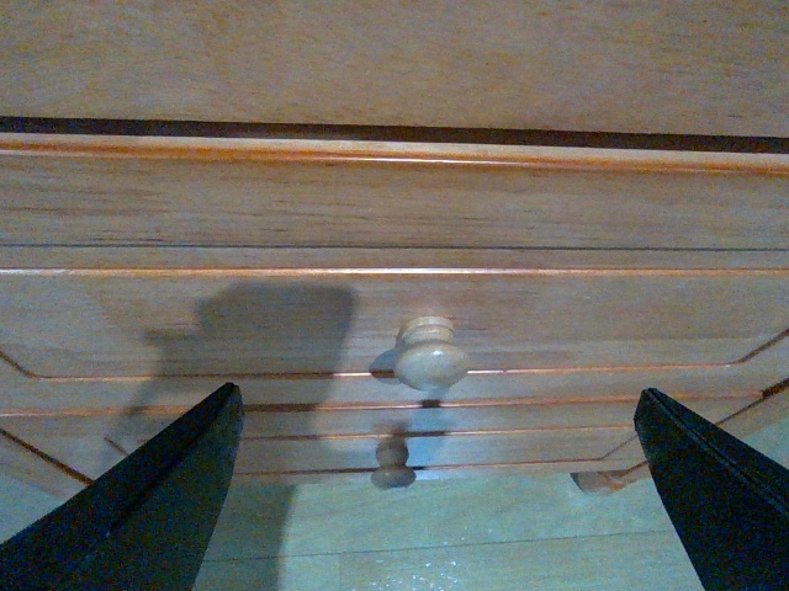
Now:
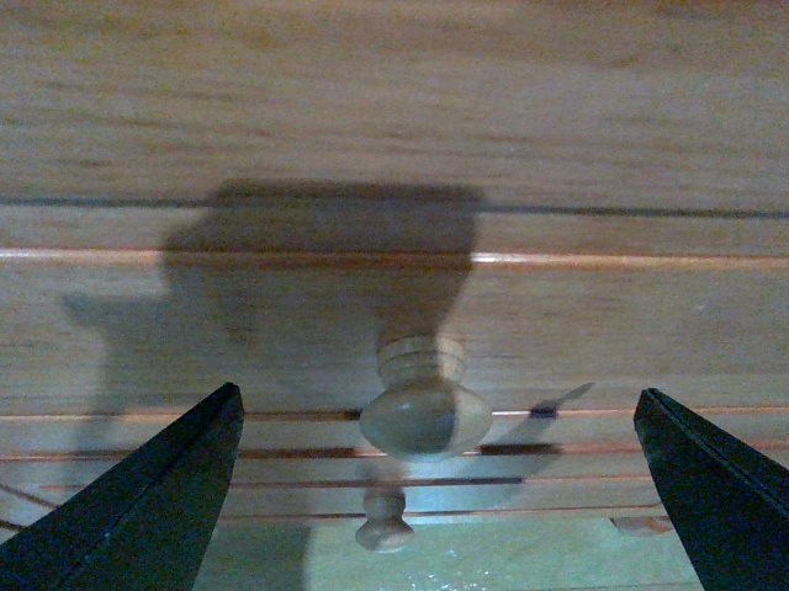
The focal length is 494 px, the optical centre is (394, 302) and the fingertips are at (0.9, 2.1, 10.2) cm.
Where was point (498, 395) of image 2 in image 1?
[476, 357]
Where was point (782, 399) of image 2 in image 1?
[665, 359]
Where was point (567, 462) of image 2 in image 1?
[531, 414]
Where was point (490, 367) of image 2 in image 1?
[469, 336]
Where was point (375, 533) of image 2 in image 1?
[386, 474]
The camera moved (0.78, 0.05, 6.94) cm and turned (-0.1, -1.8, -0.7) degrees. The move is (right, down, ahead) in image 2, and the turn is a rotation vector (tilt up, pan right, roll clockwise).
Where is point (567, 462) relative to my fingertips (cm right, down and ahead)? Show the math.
In image 1: (531, 414)
Lens distortion: small
Without the rotation = (531, 414) rotated by (0.1, 1.8, 0.7) degrees = (546, 416)
Shift in y = 416 - 462 = -46 px
Pixels from centre = 416 - 302 = 114 px
Depth = (focal length * move down - pixels from centre * move ahead) / shift = (494 * 0.05 - 114 * 6.94) / (-46) = (24.7 - 791.16) / (-46) = -766.46 / (-46) = 16.7 cm
Right of the camera = (x - centre x) * depth / focal length = (567 - 394) * 16.7 / 494 = 5.8 cm
Down from the camera = (y - centre y) * depth / focal length = (462 - 302) * 16.7 / 494 = 5.4 cm
From the fingertips = (right, down, depth) - fingertips = (5.8, 5.4, 16.7) - (0.9, 2.1, 10.2) = (4.9, 3.3, 6.5) cm
Between the fingers? no
